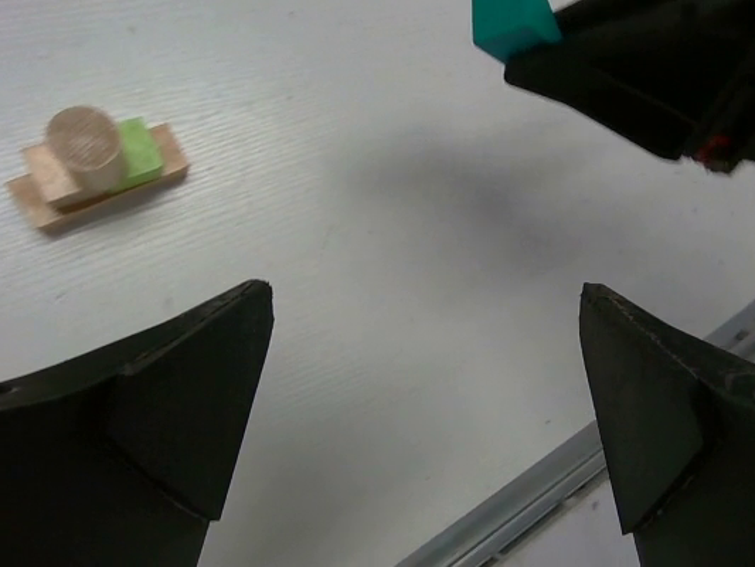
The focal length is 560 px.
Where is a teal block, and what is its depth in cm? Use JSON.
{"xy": [514, 20], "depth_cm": 21.0}
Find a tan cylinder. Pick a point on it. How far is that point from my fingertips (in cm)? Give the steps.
Where the fingertips would meet: at (422, 294), depth: about 14.9 cm
Tan cylinder: at (82, 135), depth: about 20.2 cm
Forward = object depth - fingertip depth = 20.2 - 14.9 = 5.3 cm
Right of the fingertips: about -12.7 cm
Down from the fingertips: about -5.2 cm
Distance = sqrt(forward^2 + right^2 + down^2) = sqrt(5.3^2 + (-12.7)^2 + (-5.2)^2) = 14.7 cm
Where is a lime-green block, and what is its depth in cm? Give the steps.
Position in the image: (139, 148)
Edges: (138, 185), (143, 122)
Size in the image = sqrt((143 - 138)^2 + (185 - 122)^2) = 63 px
Physical size: about 3.0 cm
Distance = focal length * physical size / size in the image = 560 * 3.0 / 63 = 26.7 cm
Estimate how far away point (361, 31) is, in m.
0.364
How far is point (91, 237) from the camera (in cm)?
28.5
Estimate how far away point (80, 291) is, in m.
0.280
